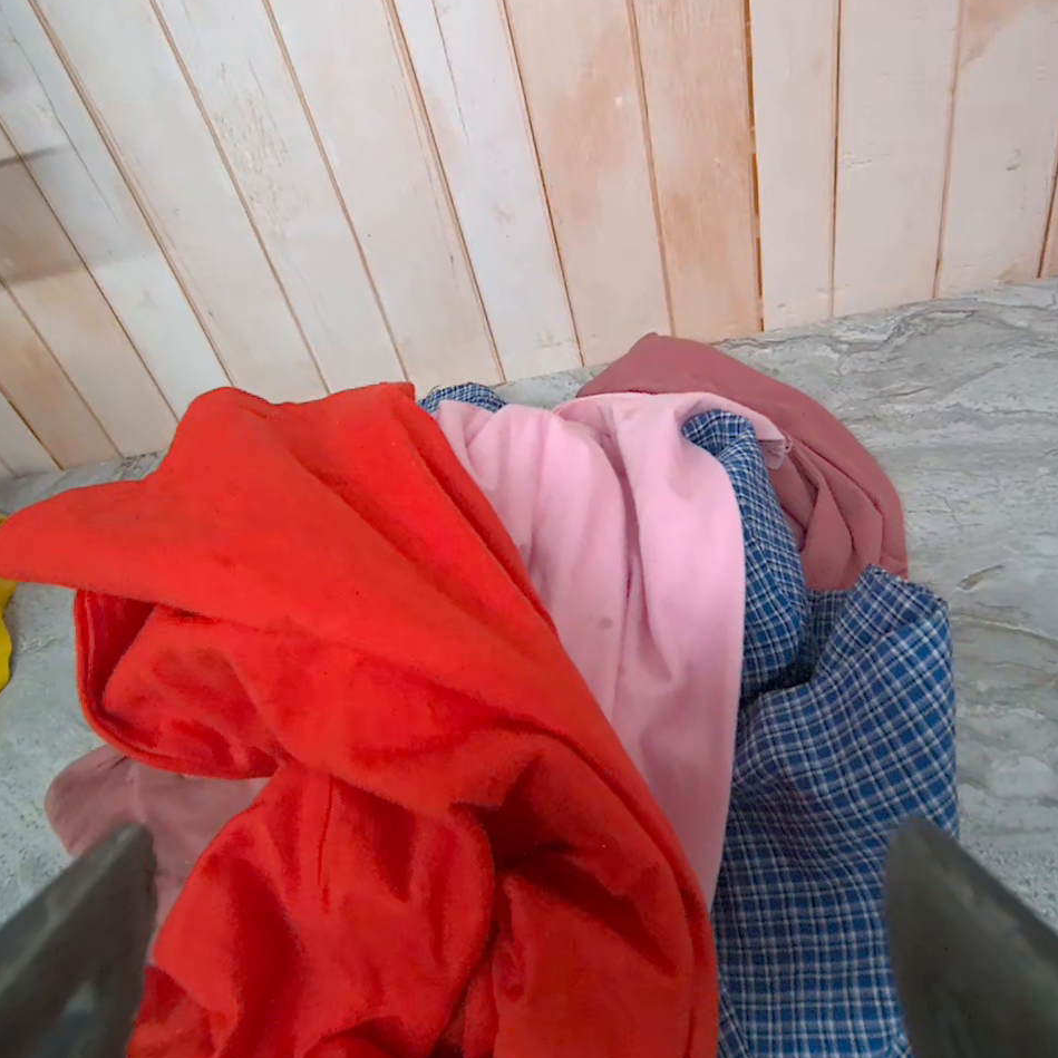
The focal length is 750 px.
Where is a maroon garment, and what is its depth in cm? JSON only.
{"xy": [840, 496], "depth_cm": 37.7}
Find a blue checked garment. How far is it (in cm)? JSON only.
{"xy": [847, 668], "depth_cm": 23.7}
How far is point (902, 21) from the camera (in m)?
0.424
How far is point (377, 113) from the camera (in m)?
0.472
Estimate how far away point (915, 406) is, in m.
0.437
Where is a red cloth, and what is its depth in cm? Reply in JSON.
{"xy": [438, 929], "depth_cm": 19.2}
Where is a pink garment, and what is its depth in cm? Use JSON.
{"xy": [617, 506], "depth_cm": 31.2}
